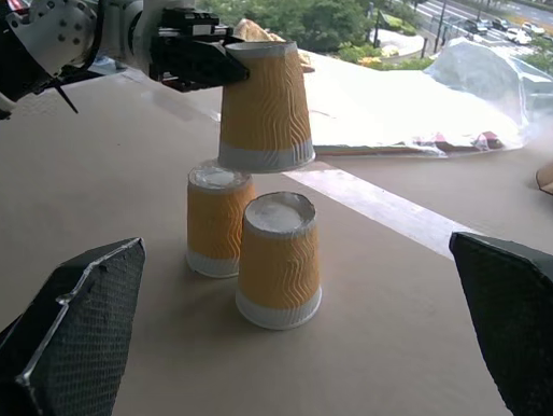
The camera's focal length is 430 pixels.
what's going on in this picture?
a robot arm is holding an upside-down paper cup above two others on a table, with black gripper fingers in the foreground and a road and trees outside.
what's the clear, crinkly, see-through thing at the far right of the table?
it looks like clear plastic wrap or a plastic bag.
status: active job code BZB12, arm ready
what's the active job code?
the active job code is BZB12.
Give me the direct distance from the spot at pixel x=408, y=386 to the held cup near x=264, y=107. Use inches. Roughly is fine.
Just about 8 in.
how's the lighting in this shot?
it's daylight, and the area near the top of the table is bright and washed out.
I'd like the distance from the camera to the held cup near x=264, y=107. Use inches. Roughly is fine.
It's about 12 in away.
